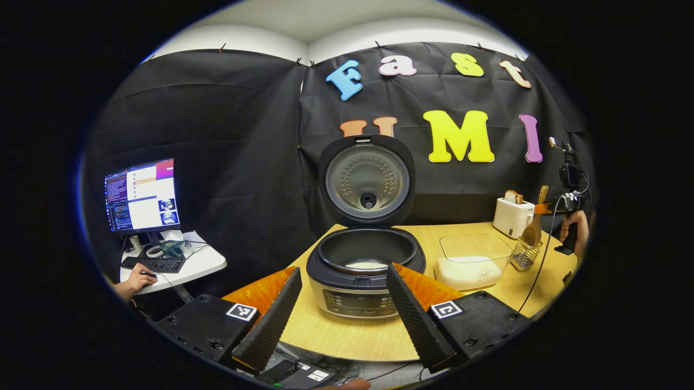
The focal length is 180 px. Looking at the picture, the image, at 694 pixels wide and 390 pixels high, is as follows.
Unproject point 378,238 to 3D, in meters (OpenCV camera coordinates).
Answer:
(0.074, 0.108, 0.380)

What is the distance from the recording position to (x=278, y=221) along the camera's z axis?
884mm

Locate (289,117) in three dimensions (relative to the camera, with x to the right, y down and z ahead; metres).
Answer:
(-0.333, -0.539, 0.883)

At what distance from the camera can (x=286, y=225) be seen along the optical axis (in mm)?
918

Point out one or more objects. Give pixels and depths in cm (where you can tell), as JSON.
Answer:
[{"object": "wire holder", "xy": [523, 254]}, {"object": "rice cooker", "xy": [366, 271], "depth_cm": 22.6}, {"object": "spoon", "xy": [532, 230]}, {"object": "toaster", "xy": [511, 216]}, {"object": "counter", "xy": [347, 333]}]

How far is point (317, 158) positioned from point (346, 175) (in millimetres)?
575

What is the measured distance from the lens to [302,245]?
98.8 centimetres

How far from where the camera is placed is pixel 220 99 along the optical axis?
1.781 feet

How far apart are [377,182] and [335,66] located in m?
1.023

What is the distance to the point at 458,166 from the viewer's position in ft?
2.126

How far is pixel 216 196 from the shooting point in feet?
2.112

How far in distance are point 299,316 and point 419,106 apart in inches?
38.88

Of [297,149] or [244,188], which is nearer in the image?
[244,188]

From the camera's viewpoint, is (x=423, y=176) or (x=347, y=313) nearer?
(x=347, y=313)

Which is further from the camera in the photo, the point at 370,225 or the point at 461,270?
the point at 370,225

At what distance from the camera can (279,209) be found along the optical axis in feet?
2.907

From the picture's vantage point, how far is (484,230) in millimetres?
571

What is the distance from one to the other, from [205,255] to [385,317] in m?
0.553
